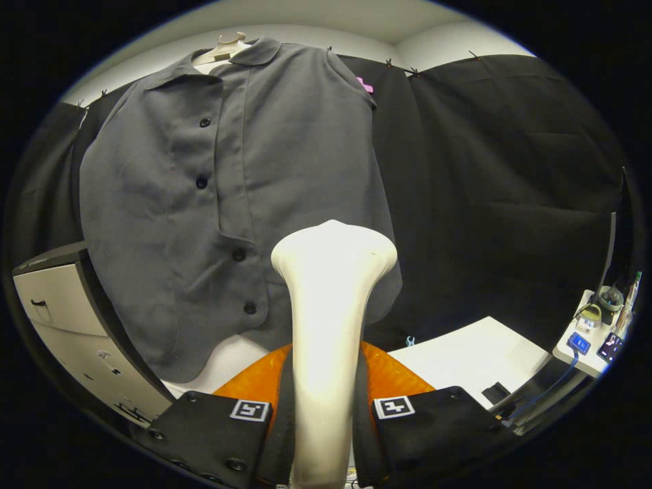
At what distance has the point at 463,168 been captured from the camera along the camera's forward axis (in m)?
0.85

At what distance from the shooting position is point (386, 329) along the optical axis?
3.944 ft

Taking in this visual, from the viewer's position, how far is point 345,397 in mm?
87

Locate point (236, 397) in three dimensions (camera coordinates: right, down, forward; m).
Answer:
(-0.040, 0.077, 0.070)

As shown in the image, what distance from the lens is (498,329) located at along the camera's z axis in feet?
1.77

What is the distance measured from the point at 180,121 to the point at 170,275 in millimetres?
233

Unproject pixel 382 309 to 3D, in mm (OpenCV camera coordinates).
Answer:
(100, 132, 372)

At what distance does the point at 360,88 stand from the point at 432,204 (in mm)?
936

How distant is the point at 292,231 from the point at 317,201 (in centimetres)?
5.0

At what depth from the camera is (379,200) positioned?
28.4 centimetres

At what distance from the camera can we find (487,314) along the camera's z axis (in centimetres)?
83.1

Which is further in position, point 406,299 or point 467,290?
point 406,299

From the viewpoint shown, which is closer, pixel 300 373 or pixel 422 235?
pixel 300 373

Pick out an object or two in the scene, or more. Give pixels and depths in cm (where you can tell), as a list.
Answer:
- hanger [223,47]
- pale cabinet [66,320]
- grey shirt [237,204]: 23.9 cm
- garment steamer [329,326]: 11.5 cm

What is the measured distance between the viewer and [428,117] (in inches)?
36.65

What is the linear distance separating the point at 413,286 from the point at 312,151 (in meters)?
1.09

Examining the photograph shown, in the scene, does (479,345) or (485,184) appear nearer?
(479,345)

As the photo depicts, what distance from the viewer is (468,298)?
2.965 feet
